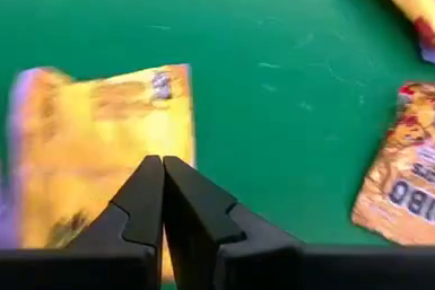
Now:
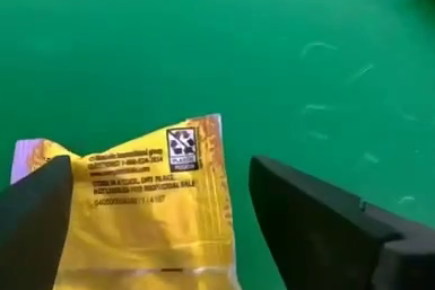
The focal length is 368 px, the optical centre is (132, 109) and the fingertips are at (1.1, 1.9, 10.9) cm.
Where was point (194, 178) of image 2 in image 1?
[168, 105]
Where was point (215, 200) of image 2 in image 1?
[181, 122]
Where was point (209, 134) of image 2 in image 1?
[180, 76]
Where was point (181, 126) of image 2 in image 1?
[160, 69]
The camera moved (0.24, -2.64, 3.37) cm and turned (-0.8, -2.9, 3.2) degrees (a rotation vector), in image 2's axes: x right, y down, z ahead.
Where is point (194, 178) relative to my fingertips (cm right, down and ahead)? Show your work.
Same point in image 1: (168, 105)
Lens distortion: small
Corrected for the turn = (168, 105) rotated by (0.8, 2.9, -3.2) degrees = (186, 97)
Parallax in y = 97 - 178 = -81 px
Pixels from centre = 97 - 109 = -12 px
Depth = (focal length * move down - pixels from centre * move ahead) / parallax = (368 * (-2.64) - (-12) * 3.37) / (-81) = (-971.52 - (-40.44)) / (-81) = -931.08 / (-81) = 11.5 cm
Right of the camera = (x - centre x) * depth / focal length = (194 - 132) * 11.5 / 368 = 1.9 cm
Down from the camera = (y - centre y) * depth / focal length = (178 - 109) * 11.5 / 368 = 2.2 cm
Offset = (right, down, depth) - fingertips = (1.9, 2.2, 11.5) - (1.1, 1.9, 10.9) = (0.8, 0.3, 0.6) cm
Between the fingers? yes
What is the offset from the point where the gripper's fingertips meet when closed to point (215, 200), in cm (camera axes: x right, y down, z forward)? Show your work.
Same point in image 1: (181, 122)
Lens distortion: small
Corrected for the turn = (181, 122) rotated by (0.8, 2.9, -3.2) degrees = (201, 114)
Parallax in y = 114 - 200 = -86 px
Pixels from centre = 114 - 109 = 5 px
Depth = (focal length * move down - pixels from centre * move ahead) / parallax = (368 * (-2.64) - 5 * 3.37) / (-86) = (-971.52 - 16.85) / (-86) = -988.37 / (-86) = 11.5 cm
Right of the camera = (x - centre x) * depth / focal length = (215 - 132) * 11.5 / 368 = 2.6 cm
Down from the camera = (y - centre y) * depth / focal length = (200 - 109) * 11.5 / 368 = 2.8 cm
Offset = (right, down, depth) - fingertips = (2.6, 2.8, 11.5) - (1.1, 1.9, 10.9) = (1.5, 0.9, 0.6) cm
Between the fingers? maybe
